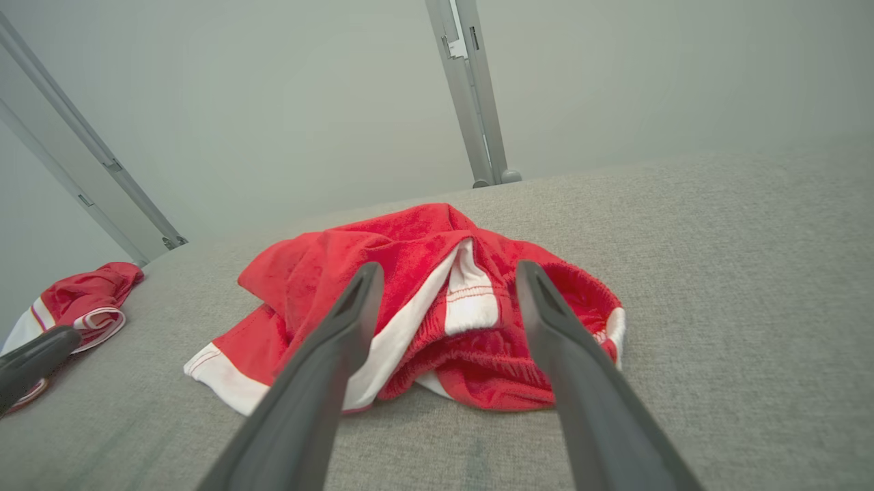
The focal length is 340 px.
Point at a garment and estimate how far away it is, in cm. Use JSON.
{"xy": [435, 253], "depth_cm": 16.0}
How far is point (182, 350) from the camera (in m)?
0.281
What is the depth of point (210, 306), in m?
0.326
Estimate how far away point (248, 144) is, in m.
0.740
